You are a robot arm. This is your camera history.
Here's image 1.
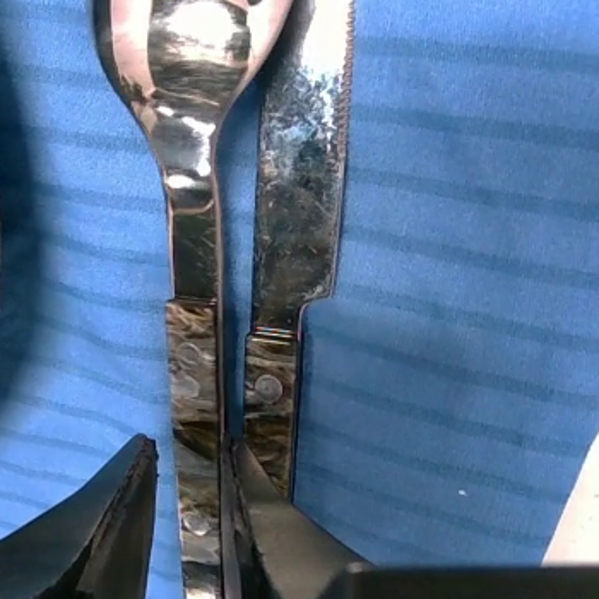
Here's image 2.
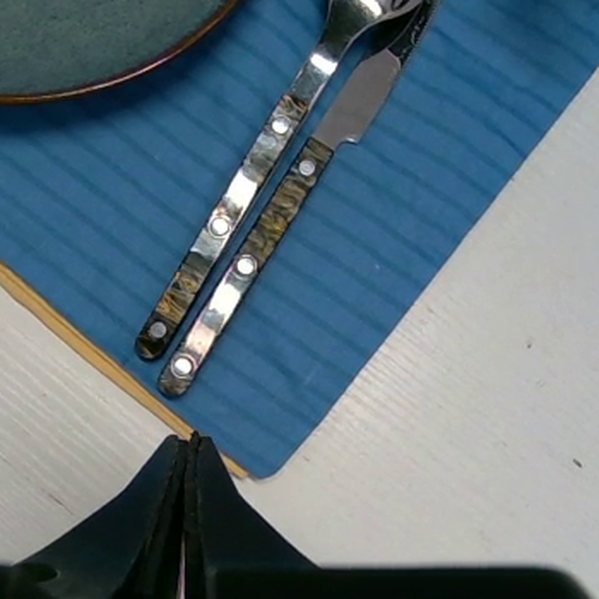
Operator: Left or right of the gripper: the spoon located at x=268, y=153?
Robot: right
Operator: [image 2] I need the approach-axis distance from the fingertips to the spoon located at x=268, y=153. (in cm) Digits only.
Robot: 14.9
